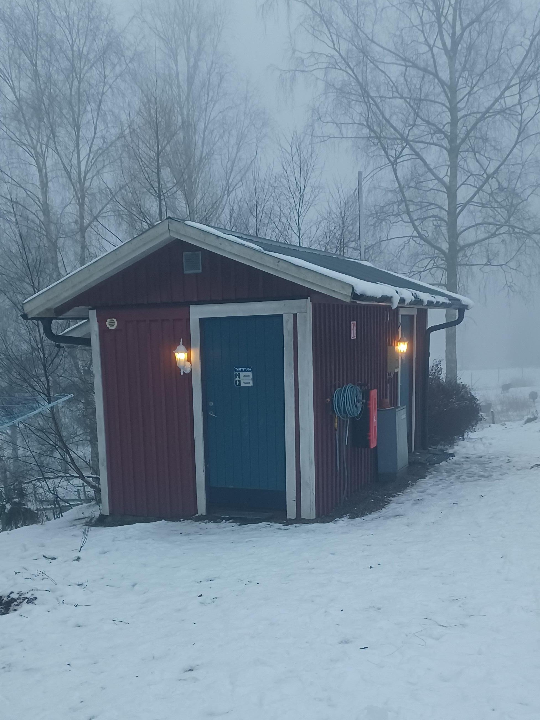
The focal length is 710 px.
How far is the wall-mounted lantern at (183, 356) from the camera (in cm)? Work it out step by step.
Edges: (180, 339), (189, 373)
Real span ≈ 39.3 cm
Apparent span = sqrt((189 - 180)^2 + (373 - 339)^2) = 35 px
Depth = focal length * real span / apparent span = 710 * 39.3 / 35 = 797.2 cm
